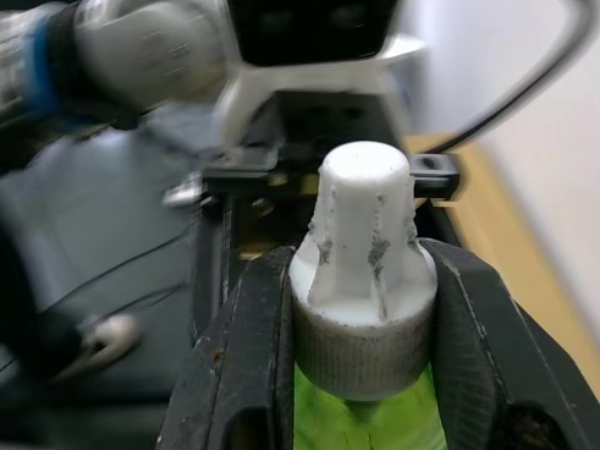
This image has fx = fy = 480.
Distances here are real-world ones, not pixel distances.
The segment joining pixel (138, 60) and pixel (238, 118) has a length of 0.075m.
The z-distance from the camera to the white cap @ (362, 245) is 0.075m.
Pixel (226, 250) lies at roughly 0.131m from the camera.
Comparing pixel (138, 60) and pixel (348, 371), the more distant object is pixel (138, 60).
